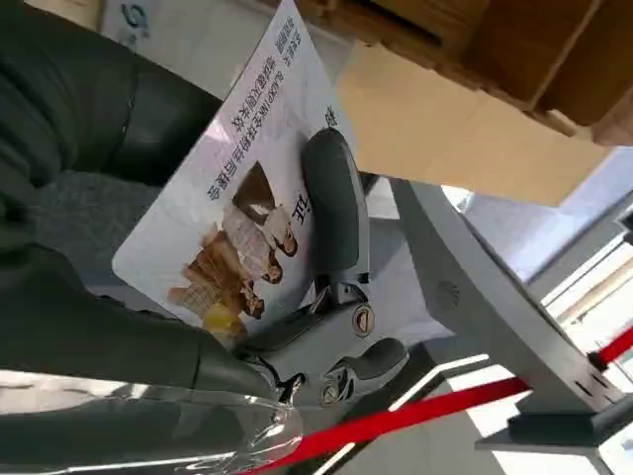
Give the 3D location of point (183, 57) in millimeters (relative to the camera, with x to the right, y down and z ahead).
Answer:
(-63, -85, 206)

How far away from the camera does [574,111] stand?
0.20 m

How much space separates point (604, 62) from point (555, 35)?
0.107 ft

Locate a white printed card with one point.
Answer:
(240,208)

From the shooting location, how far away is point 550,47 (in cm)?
18.3

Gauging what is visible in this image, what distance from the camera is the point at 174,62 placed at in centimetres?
20.5

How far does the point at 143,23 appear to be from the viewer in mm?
189

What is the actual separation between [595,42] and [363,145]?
0.18 meters

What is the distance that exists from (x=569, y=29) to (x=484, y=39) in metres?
0.04

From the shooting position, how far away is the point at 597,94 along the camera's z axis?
0.642 ft

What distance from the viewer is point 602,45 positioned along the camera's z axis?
0.19 m

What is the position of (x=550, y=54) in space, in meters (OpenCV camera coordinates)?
(0.103, -0.080, 0.183)

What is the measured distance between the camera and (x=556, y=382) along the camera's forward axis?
1.07 m

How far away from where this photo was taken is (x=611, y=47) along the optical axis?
189mm
